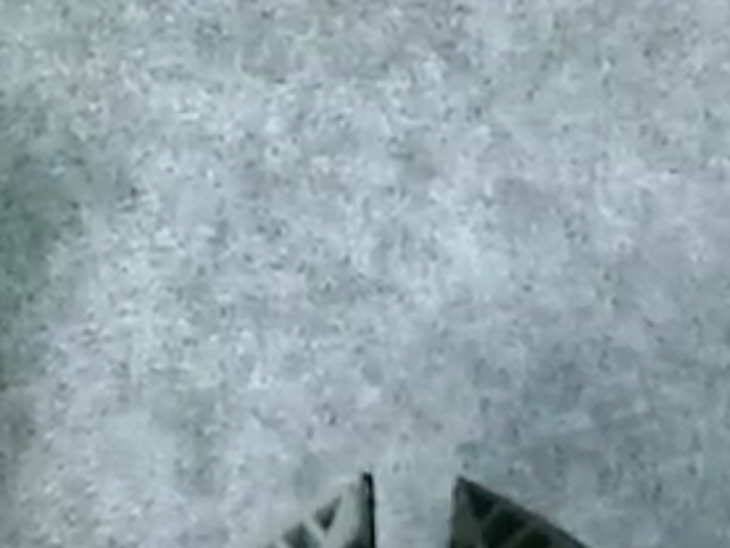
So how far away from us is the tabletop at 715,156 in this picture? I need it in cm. 15.1 centimetres, roughly.
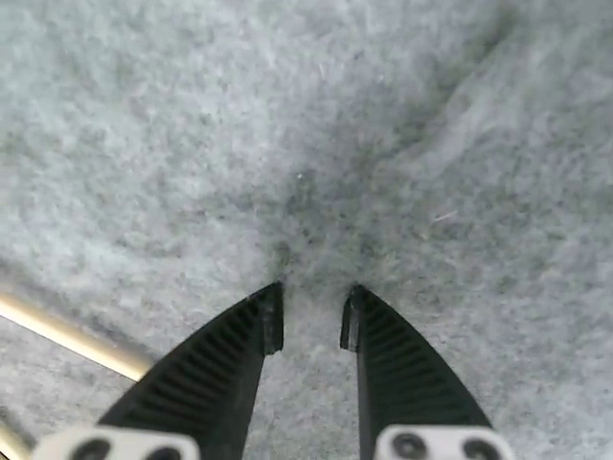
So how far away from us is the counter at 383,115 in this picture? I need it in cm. 9.6 centimetres, roughly.
